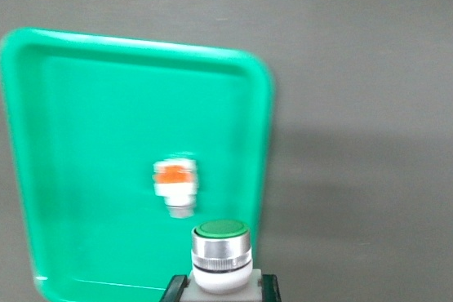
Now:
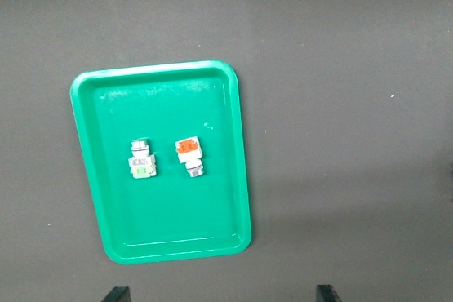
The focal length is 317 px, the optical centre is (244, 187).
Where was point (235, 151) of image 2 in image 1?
[244, 195]
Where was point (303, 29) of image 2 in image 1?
[393, 27]
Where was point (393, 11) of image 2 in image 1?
out of view
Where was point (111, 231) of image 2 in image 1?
[49, 264]
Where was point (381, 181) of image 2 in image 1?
[439, 266]
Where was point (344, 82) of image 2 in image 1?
[432, 122]
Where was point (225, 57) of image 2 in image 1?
[259, 46]
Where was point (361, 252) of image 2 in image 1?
out of view
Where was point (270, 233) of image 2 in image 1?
hidden
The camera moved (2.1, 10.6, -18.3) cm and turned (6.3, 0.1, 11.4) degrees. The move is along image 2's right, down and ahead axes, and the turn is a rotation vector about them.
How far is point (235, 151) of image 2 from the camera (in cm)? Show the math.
Same point in image 1: (244, 195)
Lens distortion: small
With the camera's turn undone = (244, 195) rotated by (-6.3, -0.1, -11.4) degrees = (249, 230)
Disparity in y = 230 − 151 = 79 px
Pixels from centre = 230 − 187 = 43 px
Depth = (focal length × move down − pixels from centre × move ahead) ÷ disparity = (317 × 10.6 − 43 × (-18.3)) ÷ 79 = (3360.2 − (-786.9)) ÷ 79 = 4147.1 ÷ 79 = 52.5 cm
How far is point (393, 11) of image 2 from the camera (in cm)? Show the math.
Same point in image 1: out of view, so can't triangulate
Estimated depth ≈ 50.6 cm
